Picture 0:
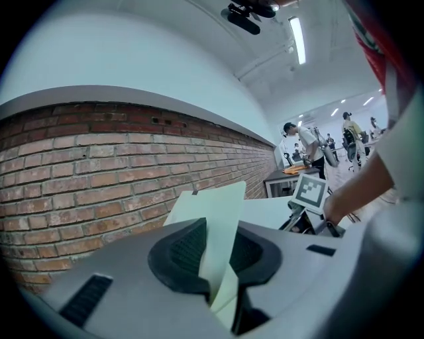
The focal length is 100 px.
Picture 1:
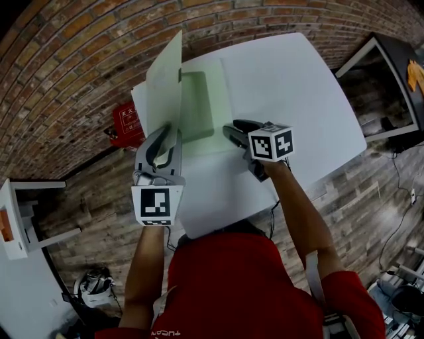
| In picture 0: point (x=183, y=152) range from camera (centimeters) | 58.1 |
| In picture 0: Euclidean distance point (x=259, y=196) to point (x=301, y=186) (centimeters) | 124.1 |
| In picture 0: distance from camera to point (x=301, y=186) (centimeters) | 15.8 |
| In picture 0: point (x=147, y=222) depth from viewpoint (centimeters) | 36.4 |
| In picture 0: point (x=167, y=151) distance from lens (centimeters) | 51.0 |
